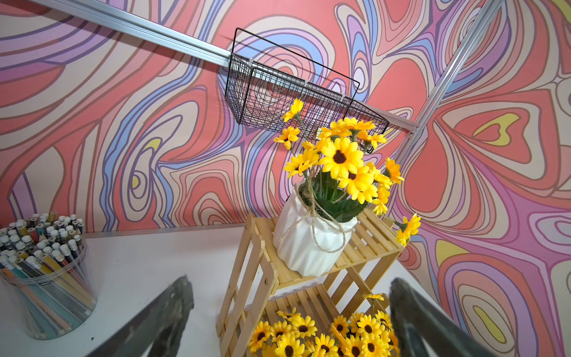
Would the hand remain short of the top tier near (x=373, y=243) following a 0.084 m forward move along its axis? True or false?
True
How far is it from the fingertips to the twine near (x=312, y=213)? Reply in plain English.
Estimated at 0.119 m.
Sideways adjustment for the top tier near (x=373, y=243)? Reply in plain English.
0.151 m right, roughly.
